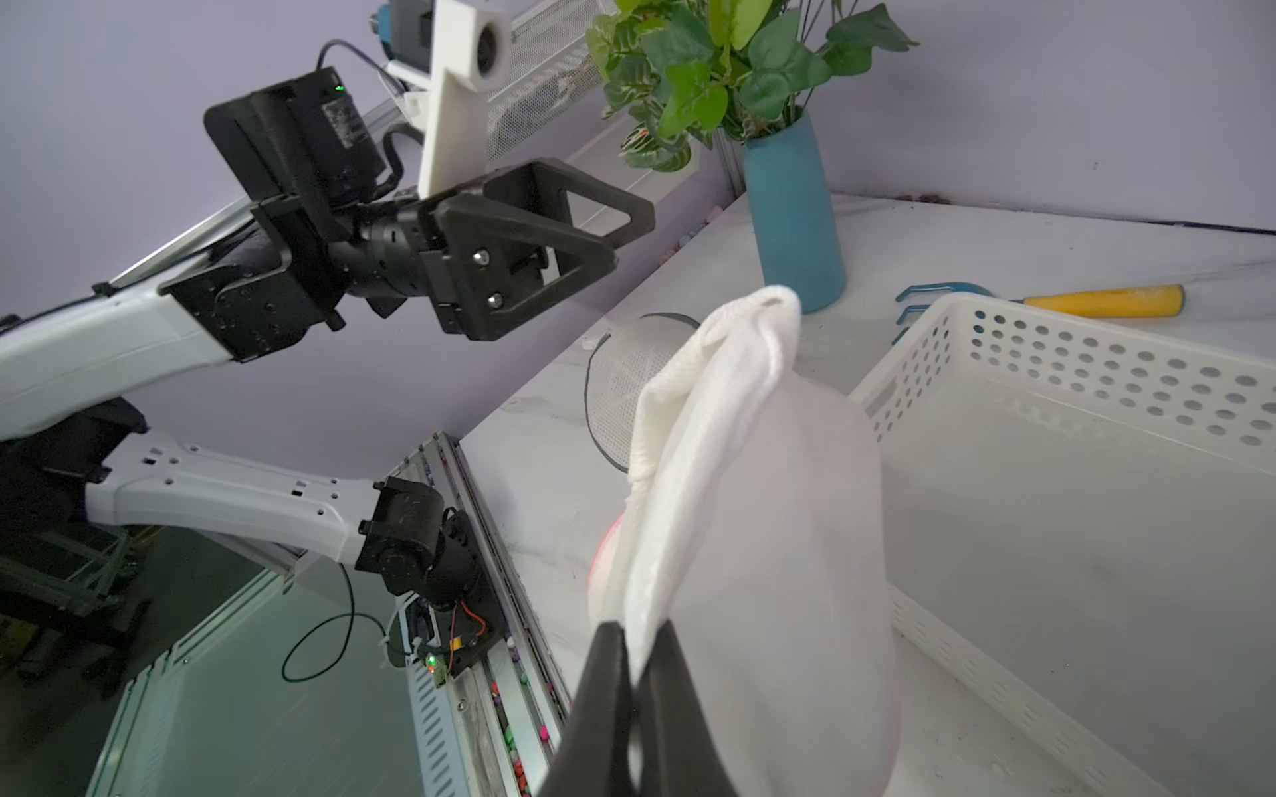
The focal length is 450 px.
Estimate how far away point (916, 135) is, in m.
0.577
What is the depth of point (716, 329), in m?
0.105
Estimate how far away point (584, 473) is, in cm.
57.6
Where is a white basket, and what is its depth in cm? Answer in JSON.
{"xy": [1078, 441], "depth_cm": 35.3}
